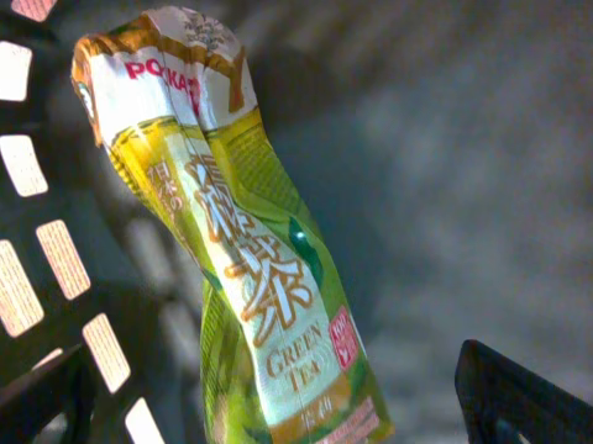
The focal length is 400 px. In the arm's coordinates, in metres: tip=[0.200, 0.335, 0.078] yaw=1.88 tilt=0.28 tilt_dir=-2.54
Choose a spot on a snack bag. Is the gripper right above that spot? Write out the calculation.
Snack bag: at (159, 72)
Going straight down, the gripper lands at: (274, 364)
Offset right in the picture ≈ -0.025 m
Offset up in the picture ≈ 0.067 m
Picture right, in the arm's axes = (cos(yaw), sin(yaw)) = (cos(1.88), sin(1.88)) = (-0.304, 0.953)
Picture up, in the arm's axes = (-sin(yaw), cos(yaw)) = (-0.953, -0.304)
Move = offset right × picture right + offset up × picture up = -0.025 × (-0.304, 0.953) + 0.067 × (-0.953, -0.304) = (-0.056, -0.044) m
Target = tip + move = (0.200, 0.335) + (-0.056, -0.044) = (0.144, 0.291) m
Distance to move = √((-0.056)² + (-0.044)²) = 0.071 m
Lined up (within 0.02 m)? 0.071 ≥ 0.02, so no
